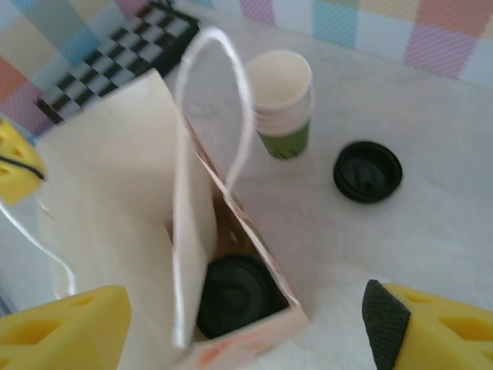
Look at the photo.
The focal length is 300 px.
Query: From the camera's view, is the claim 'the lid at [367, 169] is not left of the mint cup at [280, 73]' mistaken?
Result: no
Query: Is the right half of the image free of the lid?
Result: no
